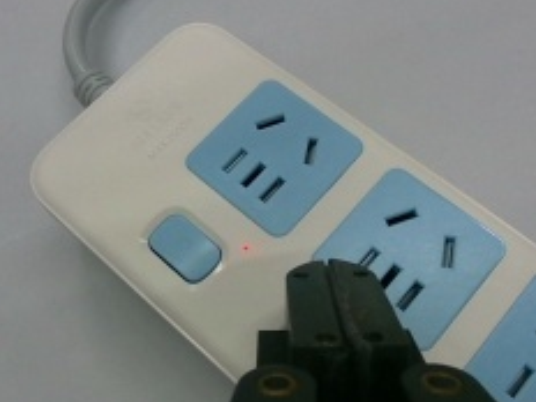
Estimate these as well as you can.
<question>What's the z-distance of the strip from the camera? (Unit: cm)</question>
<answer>The strip sits about 13 centimetres away.</answer>
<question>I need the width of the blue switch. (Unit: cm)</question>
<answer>Looks like 1 centimetre.</answer>
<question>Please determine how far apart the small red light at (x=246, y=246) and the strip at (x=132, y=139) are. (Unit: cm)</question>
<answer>~4 centimetres</answer>
